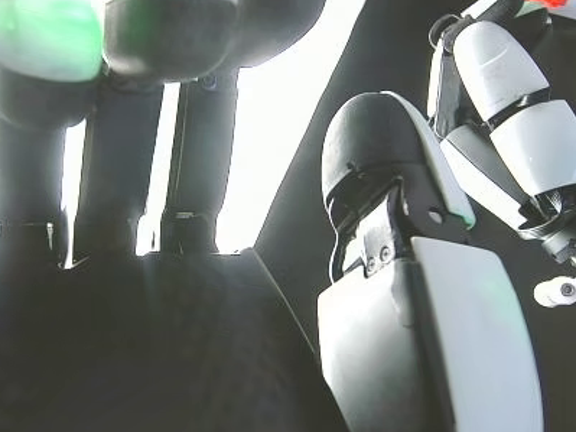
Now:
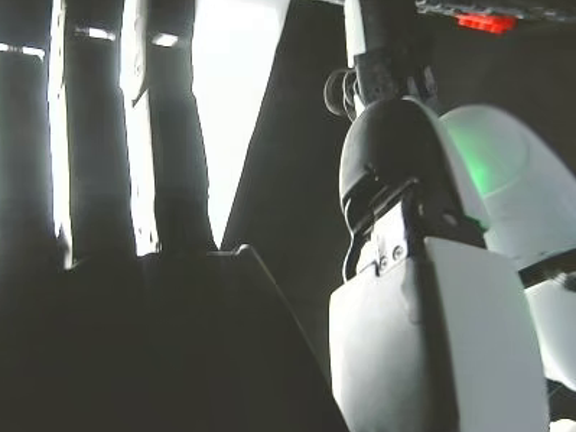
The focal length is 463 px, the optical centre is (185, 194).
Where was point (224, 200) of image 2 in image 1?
[296, 131]
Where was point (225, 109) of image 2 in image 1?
[314, 49]
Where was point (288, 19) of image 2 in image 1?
out of view
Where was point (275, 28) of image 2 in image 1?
out of view
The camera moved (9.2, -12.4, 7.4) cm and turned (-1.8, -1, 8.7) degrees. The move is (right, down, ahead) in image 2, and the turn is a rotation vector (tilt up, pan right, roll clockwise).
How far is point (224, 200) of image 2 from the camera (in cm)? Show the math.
Match in image 1: (296, 131)
Lens distortion: small
Corrected for the turn = (296, 131) rotated by (1.8, 1, -8.7) degrees = (293, 99)
Parallax in y = 99 - 200 = -101 px
Pixels from centre = 99 - 194 = -95 px
Depth = (focal length × move down - pixels from centre × move ahead) / parallax = (463 × (-12.4) - (-95) × 7.4) / (-101) = (-5741.2 - (-703)) / (-101) = -5038.2 / (-101) = 49.9 cm
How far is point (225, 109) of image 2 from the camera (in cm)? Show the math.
Match in image 1: (314, 49)
Lens distortion: small
Corrected for the turn = (314, 49) rotated by (1.8, 1, -8.7) degrees = (299, 13)
Parallax in y = 13 - 109 = -96 px
Pixels from centre = 13 - 194 = -181 px
Depth = (focal length × move down - pixels from centre × move ahead) / parallax = (463 × (-12.4) - (-181) × 7.4) / (-96) = (-5741.2 - (-1339.4)) / (-96) = -4401.8 / (-96) = 45.9 cm
